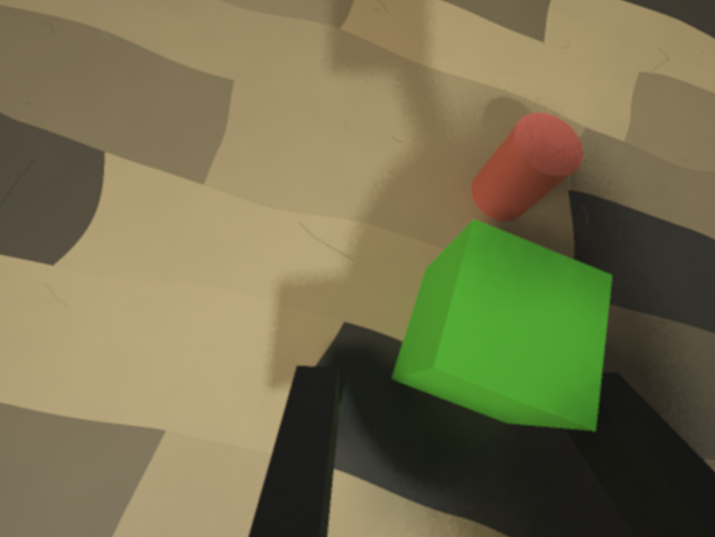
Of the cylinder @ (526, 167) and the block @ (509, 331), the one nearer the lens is the block.
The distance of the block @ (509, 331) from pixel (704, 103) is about 216 mm.
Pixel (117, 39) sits 167 mm from the camera.
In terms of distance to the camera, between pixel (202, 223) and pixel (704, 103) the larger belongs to pixel (704, 103).
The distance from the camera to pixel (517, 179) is 142 mm.
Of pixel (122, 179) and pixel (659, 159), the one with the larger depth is pixel (659, 159).
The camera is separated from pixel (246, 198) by 152 mm.
